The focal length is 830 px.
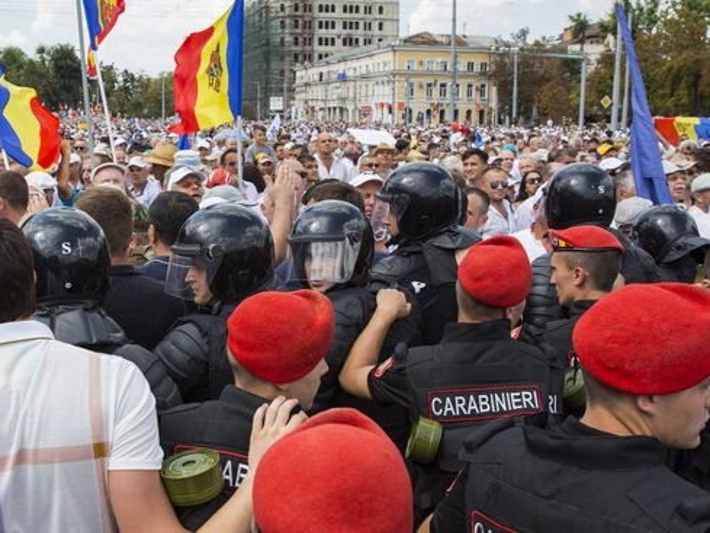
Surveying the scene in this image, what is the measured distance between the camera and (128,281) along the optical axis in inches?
160

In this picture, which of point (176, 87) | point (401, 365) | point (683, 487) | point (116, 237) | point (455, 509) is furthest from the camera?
point (176, 87)

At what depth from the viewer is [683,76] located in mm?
47971

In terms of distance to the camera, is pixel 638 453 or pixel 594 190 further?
pixel 594 190

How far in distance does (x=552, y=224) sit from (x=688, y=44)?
46.2m

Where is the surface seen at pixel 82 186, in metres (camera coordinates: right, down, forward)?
(-3.86, -1.13, 11.59)

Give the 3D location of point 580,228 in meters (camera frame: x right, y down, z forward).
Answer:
(1.14, -0.19, 4.26)

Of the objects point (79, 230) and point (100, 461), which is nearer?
point (100, 461)

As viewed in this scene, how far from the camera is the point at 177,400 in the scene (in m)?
3.01

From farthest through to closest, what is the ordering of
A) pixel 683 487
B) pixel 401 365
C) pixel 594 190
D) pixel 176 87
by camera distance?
1. pixel 176 87
2. pixel 594 190
3. pixel 401 365
4. pixel 683 487

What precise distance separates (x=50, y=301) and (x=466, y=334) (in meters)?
1.62

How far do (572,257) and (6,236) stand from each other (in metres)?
2.73

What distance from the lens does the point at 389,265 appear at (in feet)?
14.6

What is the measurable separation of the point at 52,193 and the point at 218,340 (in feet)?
18.6

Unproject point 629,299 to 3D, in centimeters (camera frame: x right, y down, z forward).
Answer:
(71, 9, 219)

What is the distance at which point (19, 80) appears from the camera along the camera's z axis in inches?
2880

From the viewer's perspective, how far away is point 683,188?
387 inches

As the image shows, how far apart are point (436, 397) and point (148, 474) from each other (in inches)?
47.8

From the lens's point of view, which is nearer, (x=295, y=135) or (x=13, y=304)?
(x=13, y=304)

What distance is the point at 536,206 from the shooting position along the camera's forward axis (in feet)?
26.4

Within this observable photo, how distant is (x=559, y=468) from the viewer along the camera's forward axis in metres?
2.18

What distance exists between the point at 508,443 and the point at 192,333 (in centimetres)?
150

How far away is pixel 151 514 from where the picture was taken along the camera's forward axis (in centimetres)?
229
